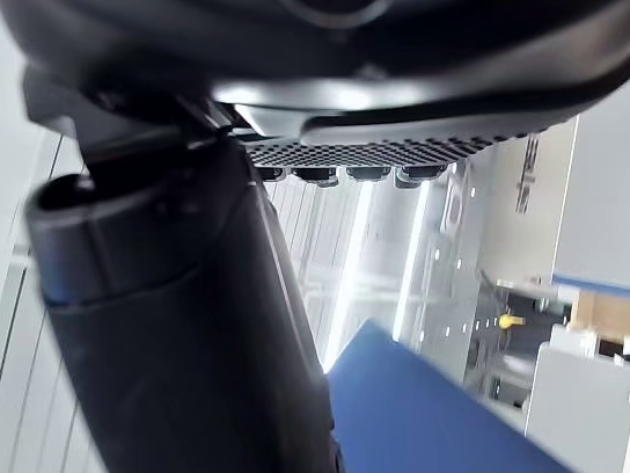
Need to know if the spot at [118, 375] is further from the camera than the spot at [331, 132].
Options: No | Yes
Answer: No
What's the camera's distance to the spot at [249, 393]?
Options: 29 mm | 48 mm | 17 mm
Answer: 48 mm
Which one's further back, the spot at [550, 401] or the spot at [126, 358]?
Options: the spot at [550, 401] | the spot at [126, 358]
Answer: the spot at [550, 401]
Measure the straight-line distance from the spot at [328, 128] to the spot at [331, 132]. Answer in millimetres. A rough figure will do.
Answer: 2 mm
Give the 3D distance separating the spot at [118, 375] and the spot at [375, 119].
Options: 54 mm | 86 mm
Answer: 54 mm
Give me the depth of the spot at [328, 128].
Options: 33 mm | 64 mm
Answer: 64 mm
